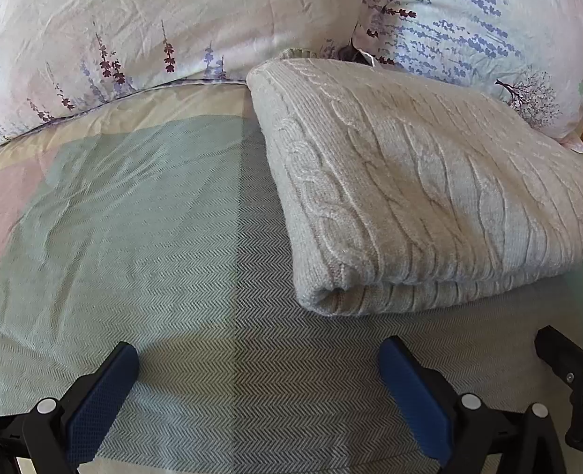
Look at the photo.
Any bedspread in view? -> yes
